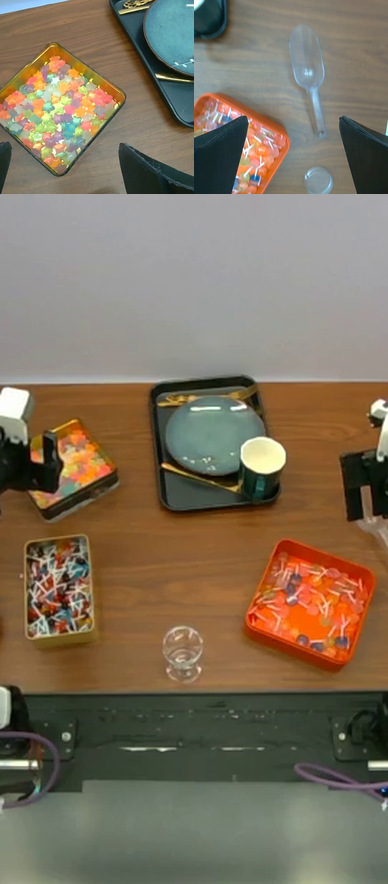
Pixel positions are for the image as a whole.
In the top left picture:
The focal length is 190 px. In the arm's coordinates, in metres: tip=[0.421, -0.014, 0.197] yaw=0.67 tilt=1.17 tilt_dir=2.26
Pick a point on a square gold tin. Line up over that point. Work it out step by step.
Square gold tin: pixel (19, 76)
Going straight down, the gripper lands at: (71, 161)
Offset right in the picture ≈ -0.092 m
Offset up in the picture ≈ 0.145 m
Picture right, in the arm's axes = (cos(yaw), sin(yaw)) = (cos(0.67), sin(0.67)) = (0.784, 0.621)
Picture up, in the arm's axes = (-sin(yaw), cos(yaw)) = (-0.621, 0.784)
Move = offset right · picture right + offset up · picture up = -0.092 · (0.784, 0.621) + 0.145 · (-0.621, 0.784) = (-0.162, 0.057) m
Target = tip + move = (0.421, -0.014) + (-0.162, 0.057) = (0.259, 0.043) m
Distance to move = √((-0.162)² + 0.057²) = 0.172 m
Lined up before moving (within 0.02 m)? 0.172 ≥ 0.02, so no
